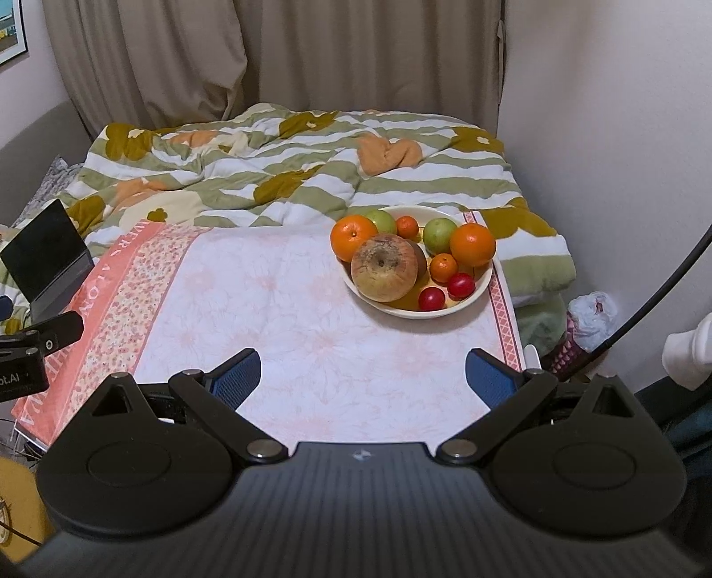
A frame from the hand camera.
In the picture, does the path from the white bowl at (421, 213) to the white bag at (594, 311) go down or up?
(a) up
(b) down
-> b
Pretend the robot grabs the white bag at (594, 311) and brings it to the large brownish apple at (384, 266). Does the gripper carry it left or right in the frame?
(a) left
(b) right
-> a
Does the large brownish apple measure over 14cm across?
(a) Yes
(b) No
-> b
